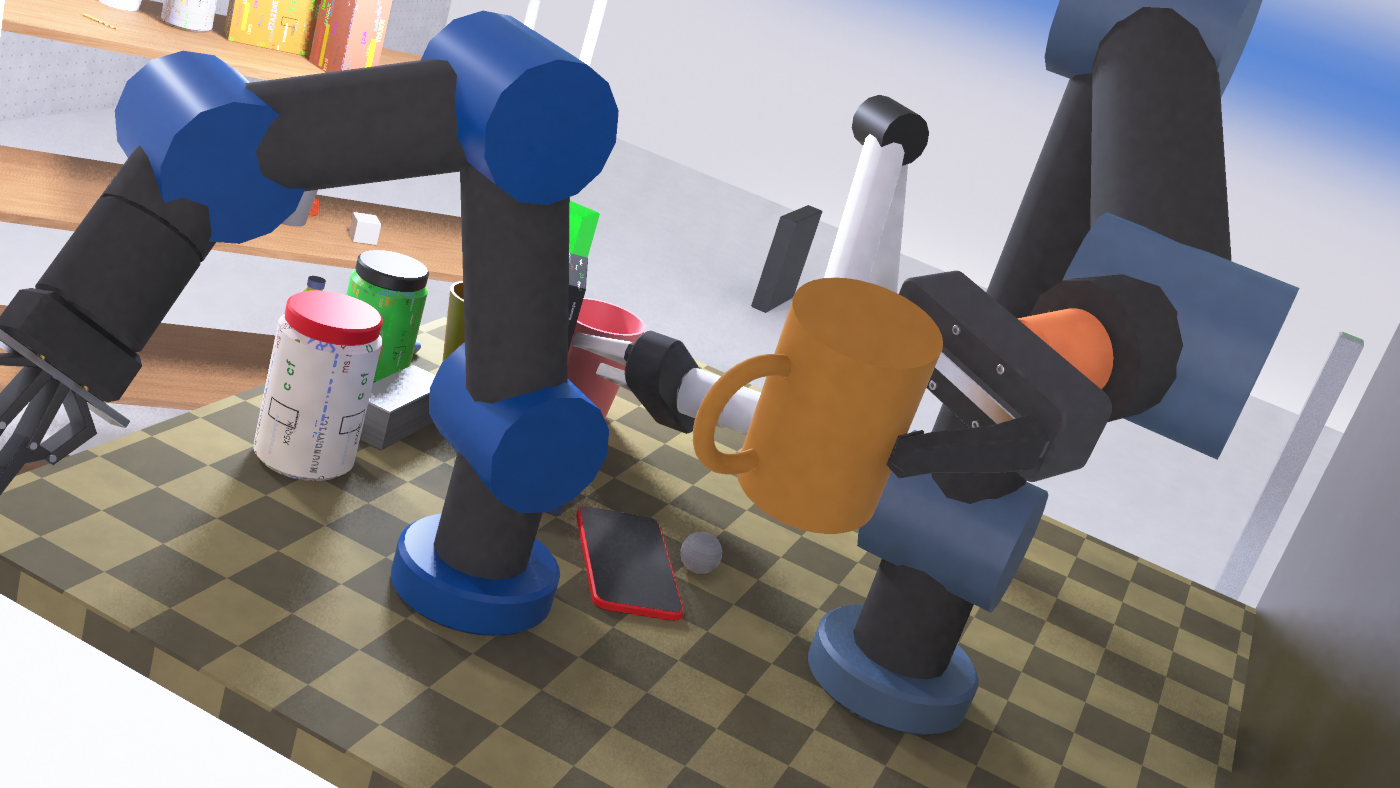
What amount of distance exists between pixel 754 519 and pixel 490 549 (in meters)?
0.377

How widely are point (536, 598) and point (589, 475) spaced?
10.3 centimetres

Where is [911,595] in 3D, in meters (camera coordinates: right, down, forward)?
(0.162, 0.154, 1.157)

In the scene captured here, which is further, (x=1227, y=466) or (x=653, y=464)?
(x=1227, y=466)

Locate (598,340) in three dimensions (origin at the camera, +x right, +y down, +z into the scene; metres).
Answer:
(-0.092, -0.049, 1.369)

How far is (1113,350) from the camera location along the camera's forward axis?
794mm

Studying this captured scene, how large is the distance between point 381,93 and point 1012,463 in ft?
1.582

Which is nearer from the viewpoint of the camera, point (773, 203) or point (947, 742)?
point (947, 742)

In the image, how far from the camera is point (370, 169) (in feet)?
3.209

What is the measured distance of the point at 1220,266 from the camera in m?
0.818

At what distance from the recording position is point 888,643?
117.5 centimetres

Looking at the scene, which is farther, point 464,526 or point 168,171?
point 464,526

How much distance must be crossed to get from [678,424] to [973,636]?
329 millimetres

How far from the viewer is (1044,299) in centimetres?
82.6

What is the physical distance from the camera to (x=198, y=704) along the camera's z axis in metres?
0.998

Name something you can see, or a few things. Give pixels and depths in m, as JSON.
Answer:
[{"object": "phone", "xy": [628, 564], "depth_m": 1.267}, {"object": "block", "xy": [397, 407], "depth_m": 1.336}]

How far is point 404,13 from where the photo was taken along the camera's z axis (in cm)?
595.6

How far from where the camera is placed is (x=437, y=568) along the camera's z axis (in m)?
1.121
